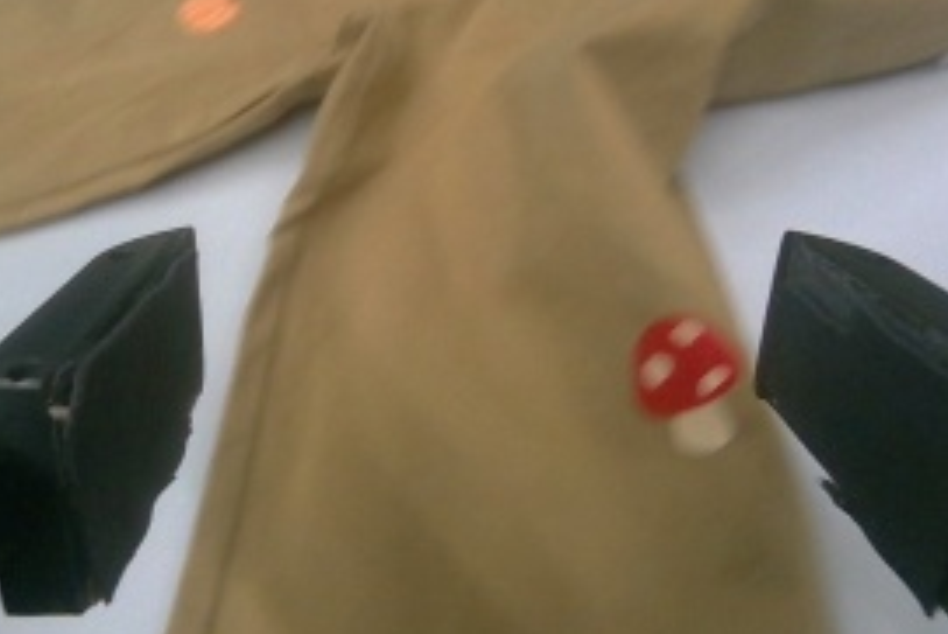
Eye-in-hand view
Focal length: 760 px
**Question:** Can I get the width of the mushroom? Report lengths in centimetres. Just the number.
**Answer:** 2.0

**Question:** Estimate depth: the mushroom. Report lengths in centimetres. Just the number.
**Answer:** 15.4

